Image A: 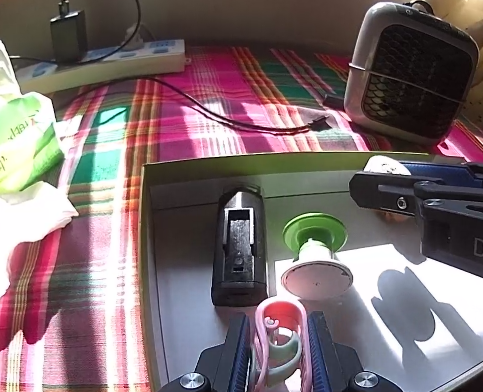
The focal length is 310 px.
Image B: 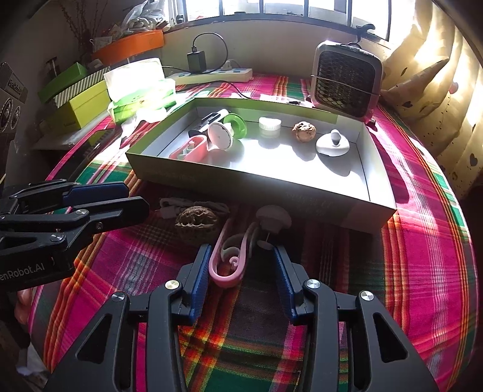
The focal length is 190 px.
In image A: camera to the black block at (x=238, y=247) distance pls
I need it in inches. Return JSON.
{"value_in": 5.6}
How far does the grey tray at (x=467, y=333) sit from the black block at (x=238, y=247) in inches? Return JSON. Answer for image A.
{"value_in": 5.6}
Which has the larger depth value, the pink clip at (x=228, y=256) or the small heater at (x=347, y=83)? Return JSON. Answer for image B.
{"value": "small heater"}
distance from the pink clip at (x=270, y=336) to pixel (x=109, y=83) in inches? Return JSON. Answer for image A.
{"value_in": 13.2}
